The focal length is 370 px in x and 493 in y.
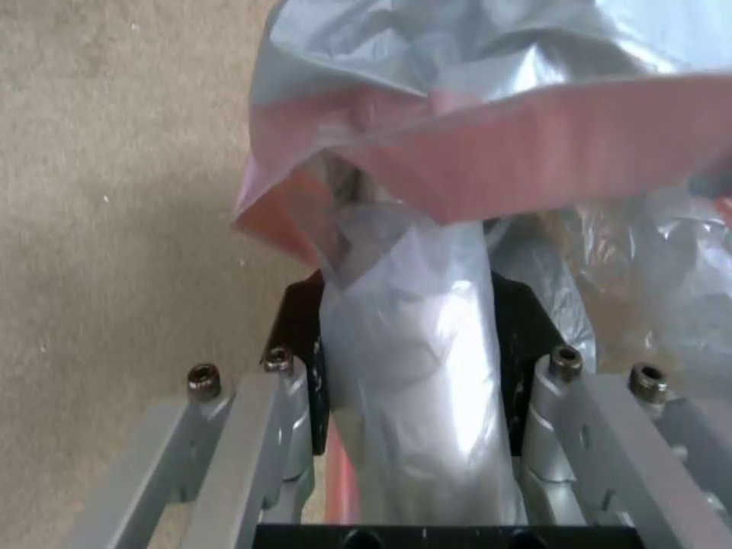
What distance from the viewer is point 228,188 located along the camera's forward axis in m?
0.33

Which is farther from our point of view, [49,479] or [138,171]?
[138,171]

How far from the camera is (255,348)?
1.037 feet

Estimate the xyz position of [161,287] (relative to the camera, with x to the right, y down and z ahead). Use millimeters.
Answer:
(-165, 10, 304)

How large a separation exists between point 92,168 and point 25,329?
0.335ft

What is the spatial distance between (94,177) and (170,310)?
0.10 meters

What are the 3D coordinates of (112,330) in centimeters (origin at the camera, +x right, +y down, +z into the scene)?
(-19.5, 3.4, 28.9)

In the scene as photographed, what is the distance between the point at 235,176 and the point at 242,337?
4.24 inches

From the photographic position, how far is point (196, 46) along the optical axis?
0.34 m

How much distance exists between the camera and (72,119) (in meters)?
0.30

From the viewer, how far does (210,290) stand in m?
0.31

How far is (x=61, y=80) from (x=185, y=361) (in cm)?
20.0

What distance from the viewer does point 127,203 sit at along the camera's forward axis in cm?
30.7

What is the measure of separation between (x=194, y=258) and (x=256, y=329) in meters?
0.07

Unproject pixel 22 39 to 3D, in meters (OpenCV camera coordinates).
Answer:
(-0.275, -0.139, 0.304)

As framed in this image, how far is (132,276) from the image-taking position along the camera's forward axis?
299 millimetres

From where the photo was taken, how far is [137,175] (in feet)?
1.02

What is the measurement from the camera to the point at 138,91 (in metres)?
0.32

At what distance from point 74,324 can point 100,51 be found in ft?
0.57
